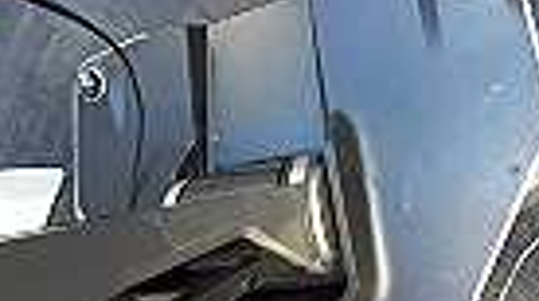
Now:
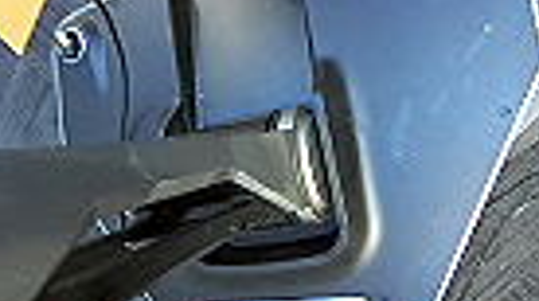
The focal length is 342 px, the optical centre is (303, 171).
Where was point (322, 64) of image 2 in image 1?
[333, 117]
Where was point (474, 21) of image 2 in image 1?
[483, 80]
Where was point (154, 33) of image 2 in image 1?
[172, 78]
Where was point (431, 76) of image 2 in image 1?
[441, 131]
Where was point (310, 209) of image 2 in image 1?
[318, 259]
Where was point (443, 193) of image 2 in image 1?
[454, 247]
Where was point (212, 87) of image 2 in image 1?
[225, 131]
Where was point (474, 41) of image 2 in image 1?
[483, 99]
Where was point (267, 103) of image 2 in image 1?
[279, 149]
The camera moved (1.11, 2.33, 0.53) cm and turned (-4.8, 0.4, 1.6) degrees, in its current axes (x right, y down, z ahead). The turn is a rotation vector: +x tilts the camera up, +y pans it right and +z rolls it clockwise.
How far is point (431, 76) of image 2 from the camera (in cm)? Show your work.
In image 1: (441, 131)
Lens distortion: small
Corrected for the turn = (441, 131) rotated by (4.8, -0.4, -1.6) degrees = (439, 98)
Disparity in y = 98 − 76 = 22 px
Pixels from centre = 98 − 171 = -73 px
Depth = (focal length × move down − pixels from centre × move ahead) / disparity = (342 × 2.33 − (-73) × 0.53) / 22 = (796.86 − (-38.69)) / 22 = 835.55 / 22 = 38.0 cm
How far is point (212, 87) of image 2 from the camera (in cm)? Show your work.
In image 1: (225, 131)
Lens distortion: small
Corrected for the turn = (225, 131) rotated by (4.8, -0.4, -1.6) degrees = (220, 104)
Disparity in y = 104 − 87 = 17 px
Pixels from centre = 104 − 171 = -67 px
Depth = (focal length × move down − pixels from centre × move ahead) / disparity = (342 × 2.33 − (-67) × 0.53) / 17 = (796.86 − (-35.51)) / 17 = 832.37 / 17 = 49.0 cm
